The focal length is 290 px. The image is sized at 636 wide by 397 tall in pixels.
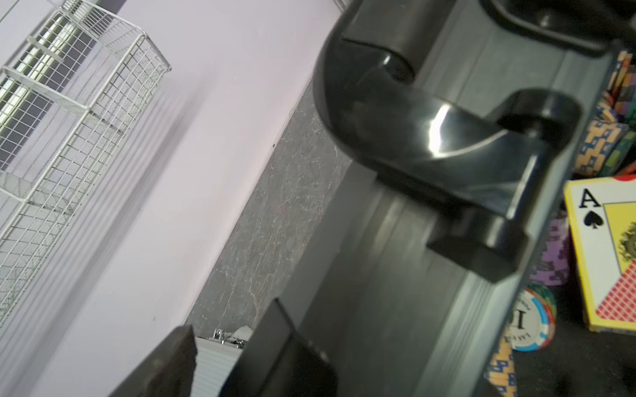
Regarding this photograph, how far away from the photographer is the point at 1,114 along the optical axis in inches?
13.62

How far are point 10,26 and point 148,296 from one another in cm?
43.7

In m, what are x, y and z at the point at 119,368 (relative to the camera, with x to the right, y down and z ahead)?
(-0.359, 0.286, 0.523)

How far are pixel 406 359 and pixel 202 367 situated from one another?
0.397m

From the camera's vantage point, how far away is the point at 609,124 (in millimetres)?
215

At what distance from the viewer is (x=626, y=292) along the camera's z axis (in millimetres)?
188

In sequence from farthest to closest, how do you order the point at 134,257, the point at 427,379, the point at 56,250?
the point at 134,257 → the point at 56,250 → the point at 427,379

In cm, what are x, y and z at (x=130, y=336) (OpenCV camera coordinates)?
(-34.2, 23.5, 52.7)

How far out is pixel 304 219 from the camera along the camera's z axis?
0.467m

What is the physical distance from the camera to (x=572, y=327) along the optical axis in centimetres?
21.0

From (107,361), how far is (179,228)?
0.242m

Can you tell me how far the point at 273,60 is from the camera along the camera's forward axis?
24.51 inches

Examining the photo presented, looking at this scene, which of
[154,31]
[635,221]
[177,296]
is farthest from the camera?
[177,296]

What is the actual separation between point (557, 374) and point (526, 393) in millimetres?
23

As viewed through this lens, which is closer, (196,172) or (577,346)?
(577,346)

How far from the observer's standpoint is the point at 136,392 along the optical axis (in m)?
0.066

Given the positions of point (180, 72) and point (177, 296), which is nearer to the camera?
point (180, 72)

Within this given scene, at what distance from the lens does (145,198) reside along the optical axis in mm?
507

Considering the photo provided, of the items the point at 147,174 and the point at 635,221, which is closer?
the point at 635,221

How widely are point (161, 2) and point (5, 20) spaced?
8.47 inches

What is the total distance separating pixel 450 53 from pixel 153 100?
547 millimetres

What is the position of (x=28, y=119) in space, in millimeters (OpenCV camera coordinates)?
(-404, -102, 371)

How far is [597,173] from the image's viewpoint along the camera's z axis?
220 millimetres
